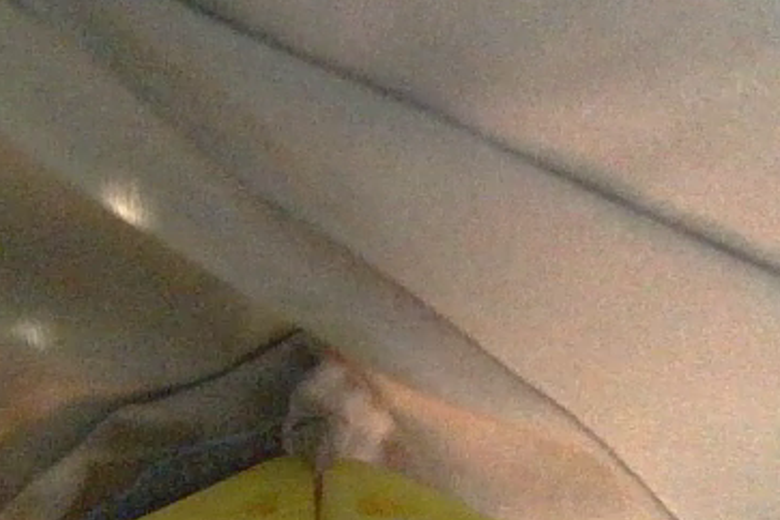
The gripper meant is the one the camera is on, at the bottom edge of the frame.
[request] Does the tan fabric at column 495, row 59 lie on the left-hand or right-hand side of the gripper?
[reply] Right
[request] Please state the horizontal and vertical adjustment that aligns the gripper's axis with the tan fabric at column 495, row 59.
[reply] Right 19 mm / up 45 mm
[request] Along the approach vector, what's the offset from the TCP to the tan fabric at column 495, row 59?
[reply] ~20 mm
